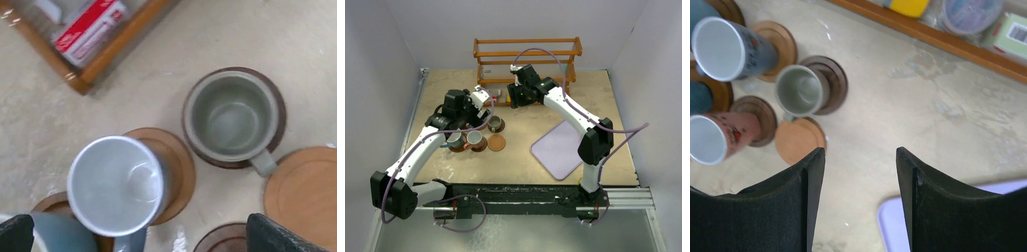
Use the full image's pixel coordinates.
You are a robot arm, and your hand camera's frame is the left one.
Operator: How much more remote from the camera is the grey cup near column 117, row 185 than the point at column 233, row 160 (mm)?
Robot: by 41 millimeters
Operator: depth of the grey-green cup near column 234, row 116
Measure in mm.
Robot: I'd estimate 319 millimeters.
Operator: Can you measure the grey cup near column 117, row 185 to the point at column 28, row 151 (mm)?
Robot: Straight line: 122 millimeters.
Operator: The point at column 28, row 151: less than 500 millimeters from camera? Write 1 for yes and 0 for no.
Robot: 1
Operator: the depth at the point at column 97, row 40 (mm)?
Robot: It's 340 millimeters away.
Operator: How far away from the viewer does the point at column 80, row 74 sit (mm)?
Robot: Around 340 millimeters.
